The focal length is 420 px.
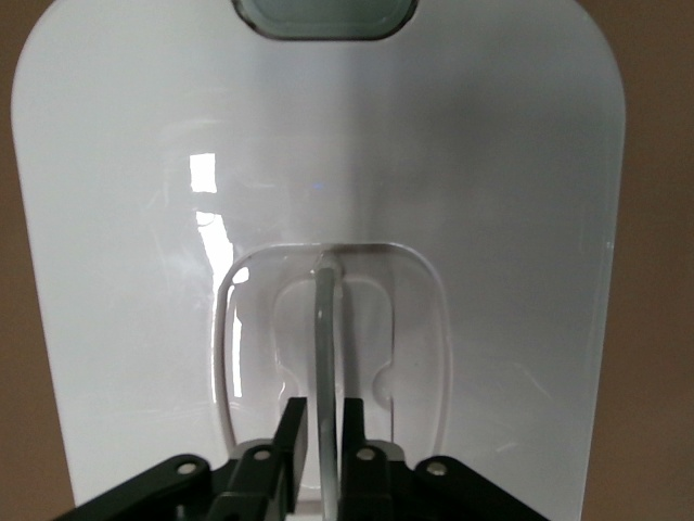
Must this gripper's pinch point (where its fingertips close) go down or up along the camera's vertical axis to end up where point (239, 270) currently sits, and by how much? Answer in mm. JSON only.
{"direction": "up", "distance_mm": 59}

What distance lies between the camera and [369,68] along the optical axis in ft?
0.676

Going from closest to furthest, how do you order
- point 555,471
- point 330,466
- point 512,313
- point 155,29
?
1. point 330,466
2. point 155,29
3. point 512,313
4. point 555,471

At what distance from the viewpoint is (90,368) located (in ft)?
0.788

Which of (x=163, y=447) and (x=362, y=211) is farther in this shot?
(x=163, y=447)

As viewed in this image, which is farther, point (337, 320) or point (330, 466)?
point (337, 320)

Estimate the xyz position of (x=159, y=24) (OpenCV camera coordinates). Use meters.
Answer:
(-0.092, -0.116, 0.201)

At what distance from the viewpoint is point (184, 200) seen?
0.223 m

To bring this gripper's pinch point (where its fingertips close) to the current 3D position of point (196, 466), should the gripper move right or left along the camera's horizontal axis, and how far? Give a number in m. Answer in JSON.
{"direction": "left", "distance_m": 0.030}

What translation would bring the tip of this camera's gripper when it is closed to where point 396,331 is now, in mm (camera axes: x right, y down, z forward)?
(36, -25, 74)

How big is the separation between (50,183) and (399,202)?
0.182m

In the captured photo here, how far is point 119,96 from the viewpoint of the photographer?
207 mm

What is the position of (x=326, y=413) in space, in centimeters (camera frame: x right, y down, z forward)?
(-1.0, 6.2, 17.5)

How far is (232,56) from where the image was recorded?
20.3 cm

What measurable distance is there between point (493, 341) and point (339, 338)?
90mm

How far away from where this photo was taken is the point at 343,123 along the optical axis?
0.693 feet

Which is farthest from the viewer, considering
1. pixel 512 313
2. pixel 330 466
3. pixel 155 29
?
pixel 512 313

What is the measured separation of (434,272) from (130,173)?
0.170 m

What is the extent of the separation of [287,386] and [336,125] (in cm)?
14.5

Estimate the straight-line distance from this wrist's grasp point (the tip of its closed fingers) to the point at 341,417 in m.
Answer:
0.067

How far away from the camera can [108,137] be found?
212mm

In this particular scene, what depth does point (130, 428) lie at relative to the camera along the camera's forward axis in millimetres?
249

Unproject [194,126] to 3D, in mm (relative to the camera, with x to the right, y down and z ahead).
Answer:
(-79, -70, 212)

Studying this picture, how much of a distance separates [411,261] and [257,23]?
0.469 feet

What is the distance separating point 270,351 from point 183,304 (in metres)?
0.055

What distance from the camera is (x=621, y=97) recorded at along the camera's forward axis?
216 millimetres
